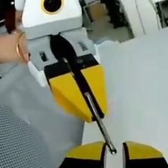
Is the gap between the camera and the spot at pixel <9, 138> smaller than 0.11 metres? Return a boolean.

false

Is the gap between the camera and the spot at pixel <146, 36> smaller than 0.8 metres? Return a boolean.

true

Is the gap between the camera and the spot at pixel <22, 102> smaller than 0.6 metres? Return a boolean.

true

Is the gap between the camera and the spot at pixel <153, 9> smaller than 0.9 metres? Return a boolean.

false

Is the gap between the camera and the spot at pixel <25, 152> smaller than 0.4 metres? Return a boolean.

true

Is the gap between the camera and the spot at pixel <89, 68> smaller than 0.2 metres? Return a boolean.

true

